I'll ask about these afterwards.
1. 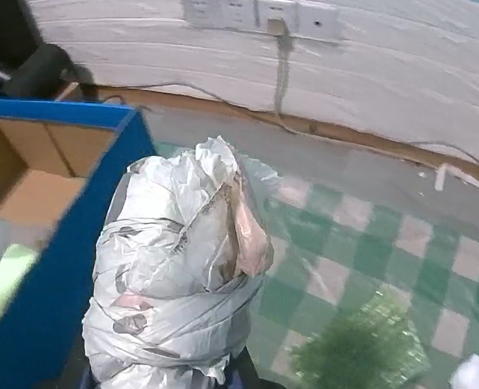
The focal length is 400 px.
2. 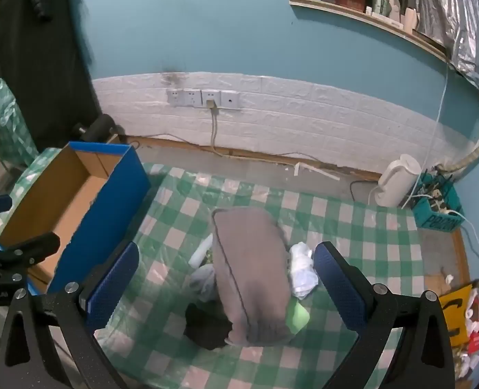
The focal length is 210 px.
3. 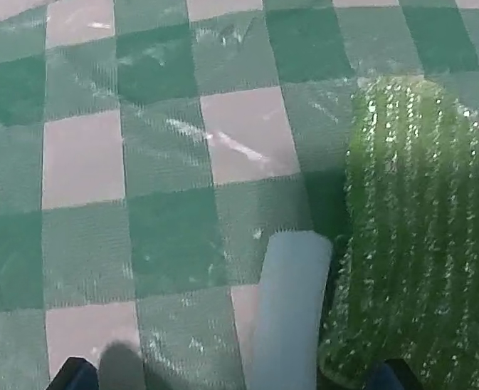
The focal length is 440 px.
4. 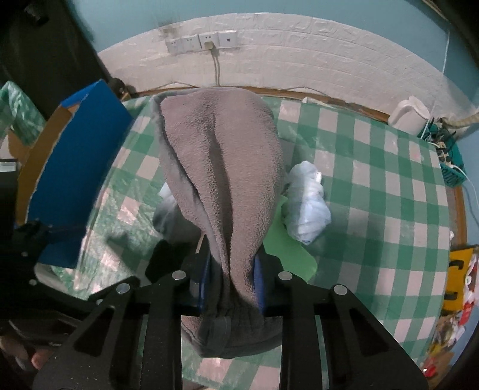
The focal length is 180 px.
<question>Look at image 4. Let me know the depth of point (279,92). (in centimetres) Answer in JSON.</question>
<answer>{"estimate_cm": 74.3}</answer>
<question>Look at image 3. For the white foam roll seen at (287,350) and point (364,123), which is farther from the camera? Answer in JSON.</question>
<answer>{"estimate": "point (364,123)"}</answer>
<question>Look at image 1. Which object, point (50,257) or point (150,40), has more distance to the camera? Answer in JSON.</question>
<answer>{"estimate": "point (150,40)"}</answer>
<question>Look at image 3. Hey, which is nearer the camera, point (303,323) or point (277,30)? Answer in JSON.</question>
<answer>{"estimate": "point (303,323)"}</answer>
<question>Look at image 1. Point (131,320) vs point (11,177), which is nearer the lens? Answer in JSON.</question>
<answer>{"estimate": "point (131,320)"}</answer>
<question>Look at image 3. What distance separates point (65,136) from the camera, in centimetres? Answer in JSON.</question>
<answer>{"estimate_cm": 14.8}</answer>
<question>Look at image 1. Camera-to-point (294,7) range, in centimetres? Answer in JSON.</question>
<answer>{"estimate_cm": 74.6}</answer>
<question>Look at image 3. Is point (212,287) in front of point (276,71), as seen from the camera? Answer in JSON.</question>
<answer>{"estimate": true}</answer>
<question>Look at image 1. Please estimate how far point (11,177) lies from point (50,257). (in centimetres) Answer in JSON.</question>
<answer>{"estimate_cm": 26.0}</answer>
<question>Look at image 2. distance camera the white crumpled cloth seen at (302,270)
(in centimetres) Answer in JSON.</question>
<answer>{"estimate_cm": 29.0}</answer>
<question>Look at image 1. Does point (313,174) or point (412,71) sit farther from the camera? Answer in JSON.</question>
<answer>{"estimate": "point (313,174)"}</answer>
